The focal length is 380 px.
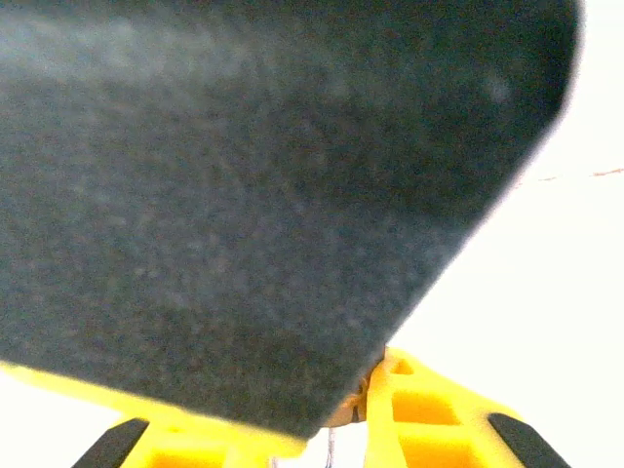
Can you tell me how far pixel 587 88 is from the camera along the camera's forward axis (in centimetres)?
13.4

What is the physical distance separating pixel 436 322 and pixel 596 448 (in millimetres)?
60

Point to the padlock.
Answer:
(355, 409)

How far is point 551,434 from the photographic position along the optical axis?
0.125 meters

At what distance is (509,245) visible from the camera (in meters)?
0.139

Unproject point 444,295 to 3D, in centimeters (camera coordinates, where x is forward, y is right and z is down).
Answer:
(14.6, 5.0, 2.4)

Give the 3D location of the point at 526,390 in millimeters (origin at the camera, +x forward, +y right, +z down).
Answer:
(130, 73, 54)

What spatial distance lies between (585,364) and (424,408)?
0.090 metres

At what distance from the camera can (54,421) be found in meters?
0.238

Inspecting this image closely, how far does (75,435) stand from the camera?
0.227m

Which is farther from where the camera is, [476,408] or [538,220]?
[538,220]

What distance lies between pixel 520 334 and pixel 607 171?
0.207ft

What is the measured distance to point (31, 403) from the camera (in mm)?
251

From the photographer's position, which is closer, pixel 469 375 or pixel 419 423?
pixel 419 423

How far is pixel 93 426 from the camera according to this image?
0.222 metres

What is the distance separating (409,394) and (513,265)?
0.088 metres

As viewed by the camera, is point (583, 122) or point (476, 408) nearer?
point (476, 408)

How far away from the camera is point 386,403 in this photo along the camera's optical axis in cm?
6.9
